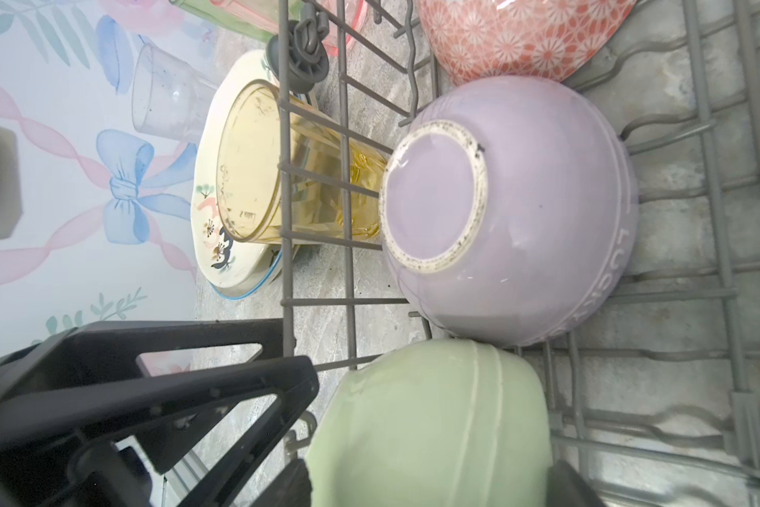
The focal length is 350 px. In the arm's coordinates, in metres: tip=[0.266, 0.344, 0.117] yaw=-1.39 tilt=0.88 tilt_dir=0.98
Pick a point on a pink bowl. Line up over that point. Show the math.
Pink bowl: pixel (525, 20)
Where the gripper would land: (423, 480)
Offset right in the picture ≈ 0.009 m
Offset up in the picture ≈ 0.155 m
Picture right, in the arm's axes = (cos(yaw), sin(yaw)) = (cos(-1.39), sin(-1.39)) = (0.180, -0.984)
Picture up, in the arm's axes = (-sin(yaw), cos(yaw)) = (0.984, 0.180)
Move = offset right × picture right + offset up × picture up = 0.009 × (0.180, -0.984) + 0.155 × (0.984, 0.180) = (0.154, 0.019) m
New position = tip + move = (0.266, 0.344) + (0.154, 0.019) = (0.420, 0.363) m
Distance to move = √(0.154² + 0.019²) = 0.155 m
Lined up before moving (within 0.02 m)? 0.155 ≥ 0.02, so no
